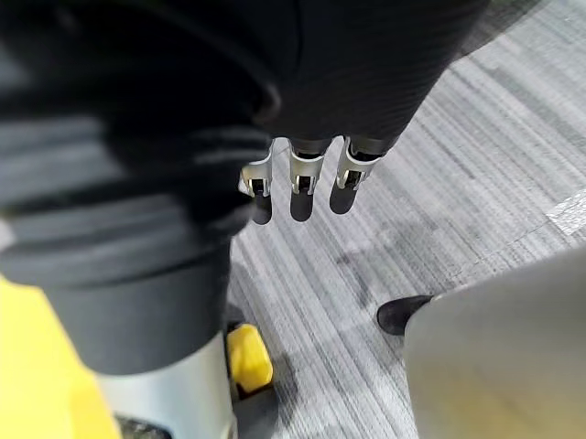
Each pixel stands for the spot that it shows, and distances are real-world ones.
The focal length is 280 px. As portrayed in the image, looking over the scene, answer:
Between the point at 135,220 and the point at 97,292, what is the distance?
16mm

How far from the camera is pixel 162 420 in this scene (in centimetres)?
6.0

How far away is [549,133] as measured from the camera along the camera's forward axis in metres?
0.54

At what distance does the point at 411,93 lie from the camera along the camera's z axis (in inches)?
2.70

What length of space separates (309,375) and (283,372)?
0.05 meters

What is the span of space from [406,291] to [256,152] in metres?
0.55

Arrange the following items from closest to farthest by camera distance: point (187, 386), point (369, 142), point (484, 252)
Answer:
point (187, 386) → point (369, 142) → point (484, 252)

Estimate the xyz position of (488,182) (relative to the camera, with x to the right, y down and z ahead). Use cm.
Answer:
(40.3, -9.8, 54.9)

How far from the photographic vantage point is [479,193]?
54.7 cm

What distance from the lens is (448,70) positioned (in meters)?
0.64

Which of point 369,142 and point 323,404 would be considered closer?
point 369,142

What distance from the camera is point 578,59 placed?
0.56 meters

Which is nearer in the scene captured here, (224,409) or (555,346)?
(224,409)

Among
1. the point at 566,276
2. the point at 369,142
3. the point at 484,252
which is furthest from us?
the point at 484,252

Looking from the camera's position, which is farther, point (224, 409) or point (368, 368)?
point (368, 368)

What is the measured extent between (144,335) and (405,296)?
55.4 cm

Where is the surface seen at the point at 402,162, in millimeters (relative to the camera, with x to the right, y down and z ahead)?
(258, -152, 610)

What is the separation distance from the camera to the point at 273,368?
0.56 meters

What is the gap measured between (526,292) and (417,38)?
15.3 cm

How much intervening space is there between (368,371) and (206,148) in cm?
56.6

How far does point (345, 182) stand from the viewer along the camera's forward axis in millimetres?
147

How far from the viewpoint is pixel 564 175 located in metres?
0.52

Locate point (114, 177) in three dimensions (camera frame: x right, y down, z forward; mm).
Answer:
(-27, -9, 44)
